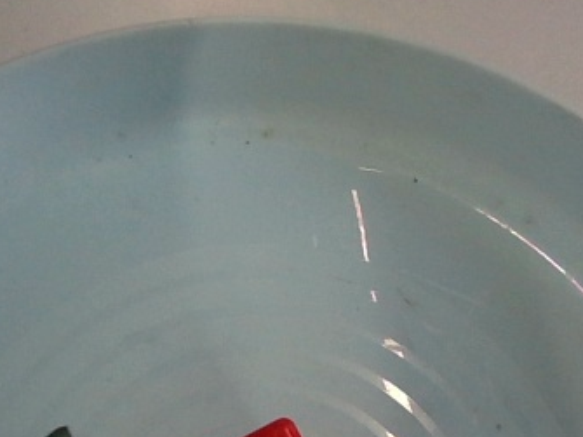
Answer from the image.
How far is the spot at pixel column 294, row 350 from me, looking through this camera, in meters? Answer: 0.117 meters
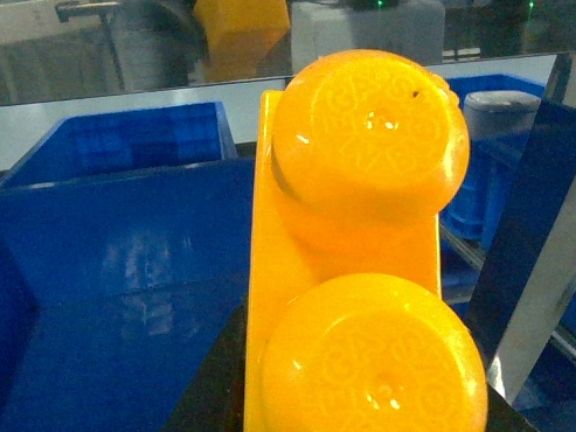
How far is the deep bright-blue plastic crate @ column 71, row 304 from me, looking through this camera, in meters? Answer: 0.612 meters
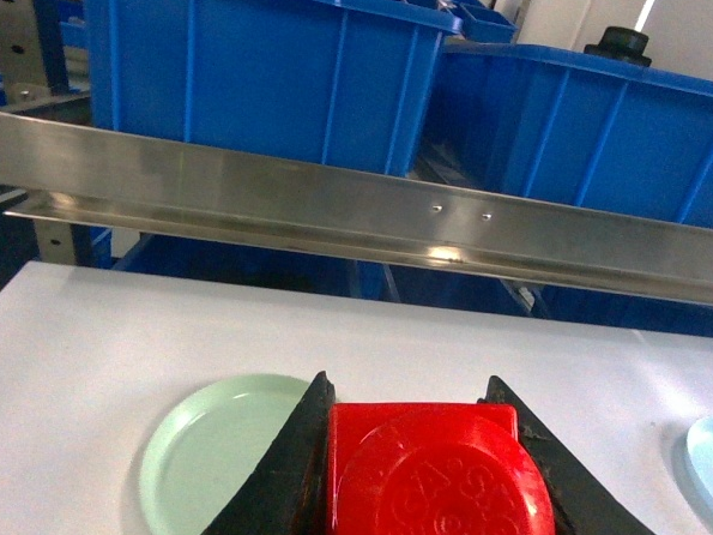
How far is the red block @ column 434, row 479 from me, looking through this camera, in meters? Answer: 0.064 meters
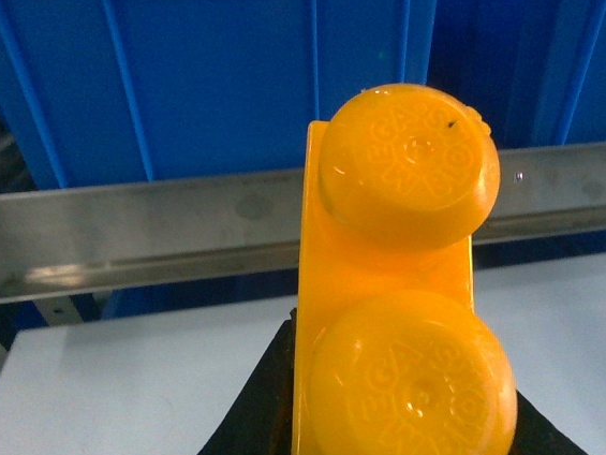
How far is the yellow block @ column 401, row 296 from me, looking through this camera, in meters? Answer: 0.062 meters
